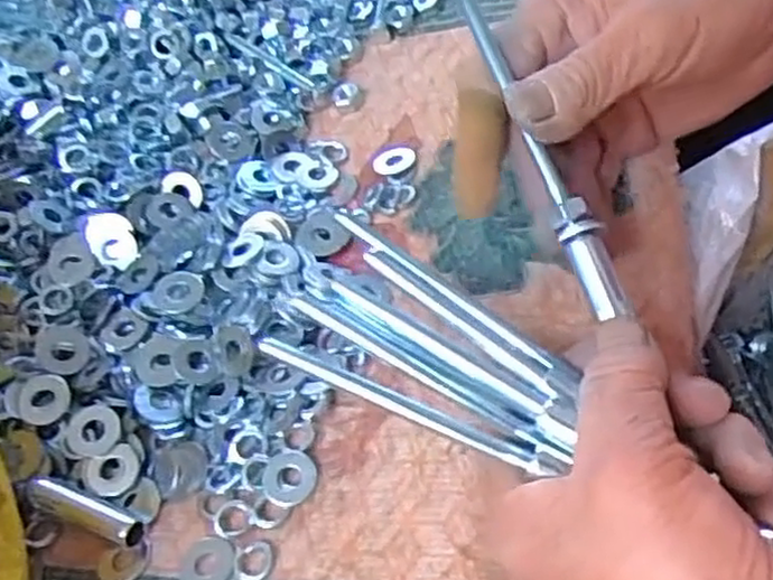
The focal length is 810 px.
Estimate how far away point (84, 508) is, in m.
0.272
